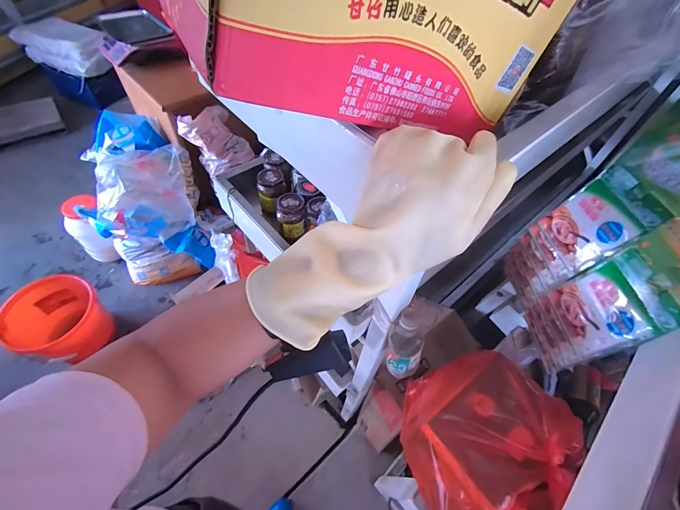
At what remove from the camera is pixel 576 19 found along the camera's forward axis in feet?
1.17

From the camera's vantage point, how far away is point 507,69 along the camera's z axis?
0.29m

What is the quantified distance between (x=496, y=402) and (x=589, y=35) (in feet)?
1.74

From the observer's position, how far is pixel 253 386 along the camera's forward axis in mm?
1414

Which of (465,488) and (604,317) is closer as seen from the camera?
(465,488)

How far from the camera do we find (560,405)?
1.705ft

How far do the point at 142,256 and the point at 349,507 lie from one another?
1529mm

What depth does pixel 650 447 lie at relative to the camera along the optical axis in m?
0.32

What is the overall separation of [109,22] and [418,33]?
1.92 metres

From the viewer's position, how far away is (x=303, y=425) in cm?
127.3

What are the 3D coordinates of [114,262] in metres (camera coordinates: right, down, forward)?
(-1.316, 0.046, 1.821)

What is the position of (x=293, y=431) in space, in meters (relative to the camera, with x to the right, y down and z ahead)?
(-0.189, 0.711, 1.262)

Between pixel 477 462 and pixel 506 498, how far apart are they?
0.05 metres

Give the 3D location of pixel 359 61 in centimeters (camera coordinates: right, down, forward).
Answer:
(1.4, -13.8, 22.3)

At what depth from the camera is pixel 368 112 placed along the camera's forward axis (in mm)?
258

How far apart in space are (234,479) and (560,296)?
1221 millimetres

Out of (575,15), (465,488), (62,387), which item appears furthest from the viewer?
(465,488)

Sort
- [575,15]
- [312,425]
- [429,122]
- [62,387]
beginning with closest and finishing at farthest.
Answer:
1. [62,387]
2. [429,122]
3. [575,15]
4. [312,425]

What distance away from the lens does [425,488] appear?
1.881ft

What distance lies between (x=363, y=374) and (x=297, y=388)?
706 mm

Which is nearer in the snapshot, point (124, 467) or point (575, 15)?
point (124, 467)

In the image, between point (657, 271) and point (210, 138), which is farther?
point (210, 138)

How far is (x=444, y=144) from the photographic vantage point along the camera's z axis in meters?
0.23
